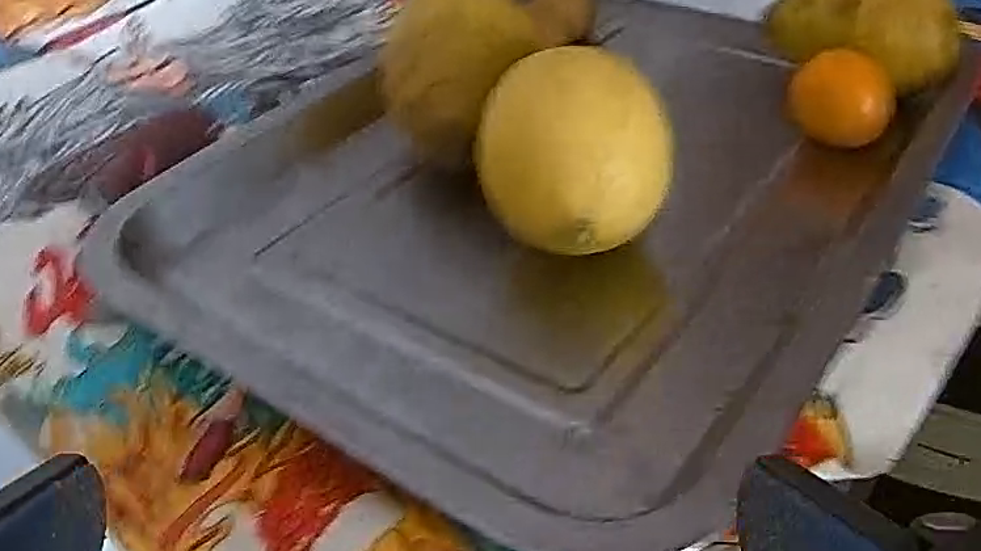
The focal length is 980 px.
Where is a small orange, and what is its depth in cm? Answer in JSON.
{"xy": [842, 101], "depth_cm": 29.7}
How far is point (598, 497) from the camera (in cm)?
20.6
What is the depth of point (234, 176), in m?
0.314
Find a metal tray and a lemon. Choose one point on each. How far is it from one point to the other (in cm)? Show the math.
Metal tray: pixel (588, 409), depth ≈ 22.8 cm
Lemon: pixel (573, 148), depth ≈ 24.8 cm
Gap in the image plane ≈ 6.3 cm
Depth gap = 24.8 − 22.8 = 2.0 cm
Distance = √(gap in the image plane² + depth gap²) = √(6.3² + 2.0²) = 6.6 cm
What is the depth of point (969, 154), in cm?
29.9
